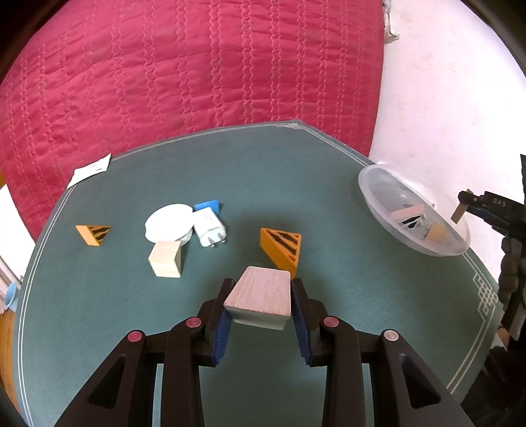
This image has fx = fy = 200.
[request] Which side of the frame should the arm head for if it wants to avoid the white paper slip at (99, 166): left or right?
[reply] Right
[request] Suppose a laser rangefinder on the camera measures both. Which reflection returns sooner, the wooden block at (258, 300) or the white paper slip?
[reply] The wooden block
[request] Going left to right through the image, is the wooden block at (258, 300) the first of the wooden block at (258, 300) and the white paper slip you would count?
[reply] No
